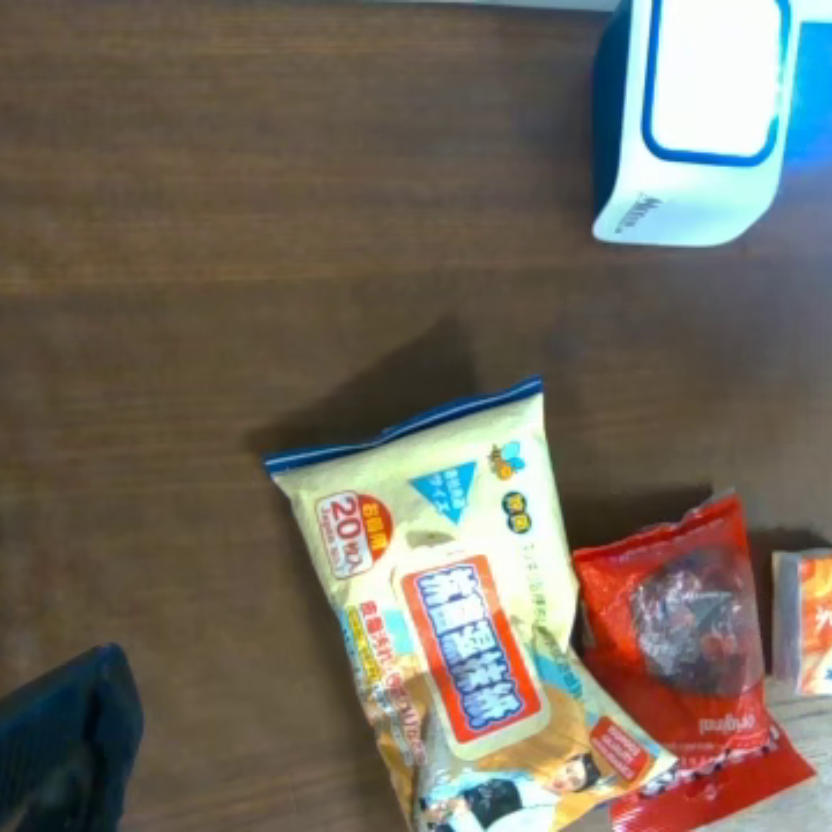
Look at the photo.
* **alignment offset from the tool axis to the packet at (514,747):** Right by 0.1 cm / down by 21.2 cm.
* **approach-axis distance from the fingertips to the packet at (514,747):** 16.8 cm.
